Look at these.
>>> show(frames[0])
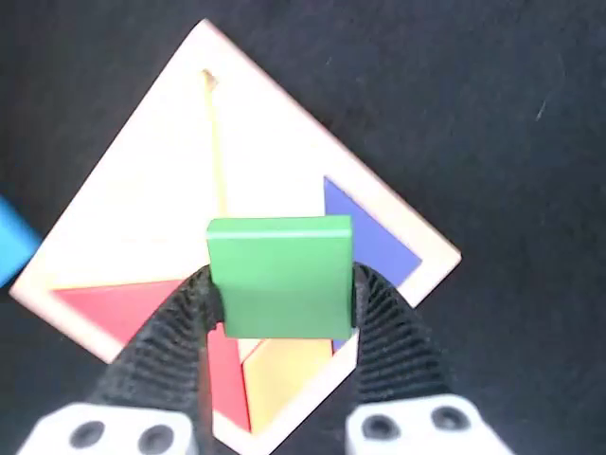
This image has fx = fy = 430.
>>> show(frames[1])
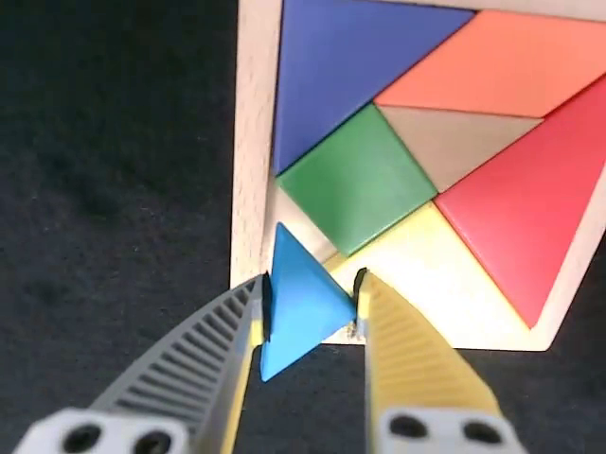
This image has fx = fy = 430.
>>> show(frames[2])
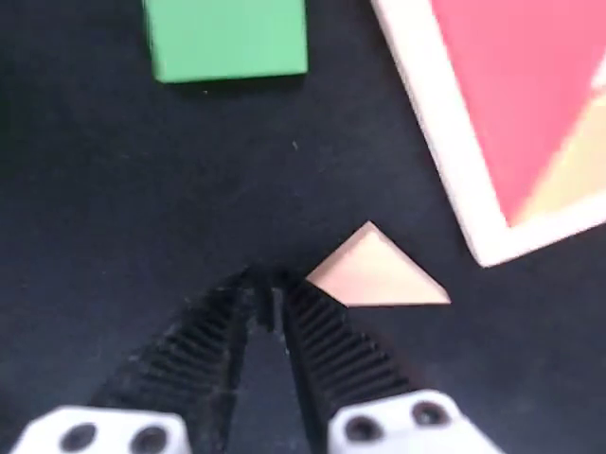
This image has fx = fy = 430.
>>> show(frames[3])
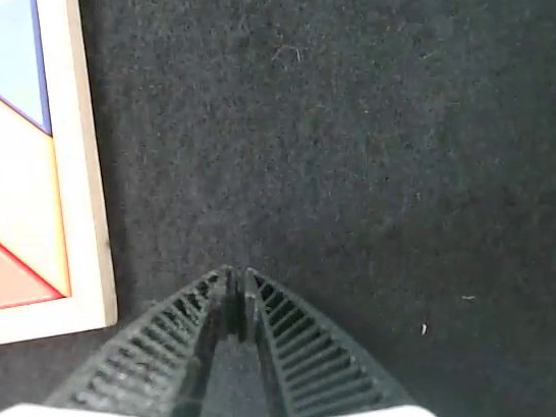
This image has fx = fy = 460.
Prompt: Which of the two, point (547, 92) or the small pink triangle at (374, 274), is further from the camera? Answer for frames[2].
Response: the small pink triangle at (374, 274)

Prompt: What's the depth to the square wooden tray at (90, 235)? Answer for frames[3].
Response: roughly 14.3 centimetres

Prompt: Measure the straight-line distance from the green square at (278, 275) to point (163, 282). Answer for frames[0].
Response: roughly 6.3 centimetres

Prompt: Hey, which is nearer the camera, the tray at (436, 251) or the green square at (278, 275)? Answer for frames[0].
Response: the green square

